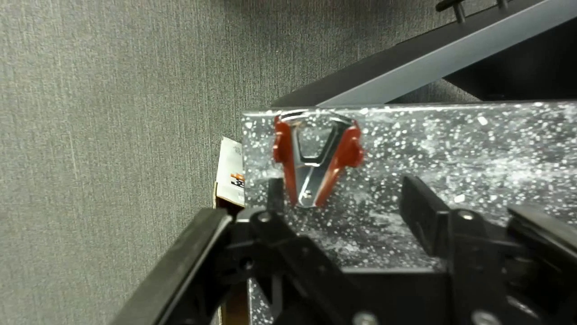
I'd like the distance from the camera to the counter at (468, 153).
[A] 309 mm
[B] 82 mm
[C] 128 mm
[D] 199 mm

D

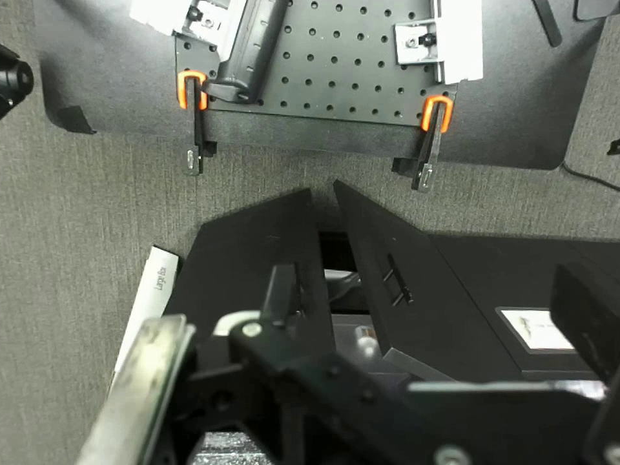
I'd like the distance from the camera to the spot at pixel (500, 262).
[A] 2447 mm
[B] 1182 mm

B

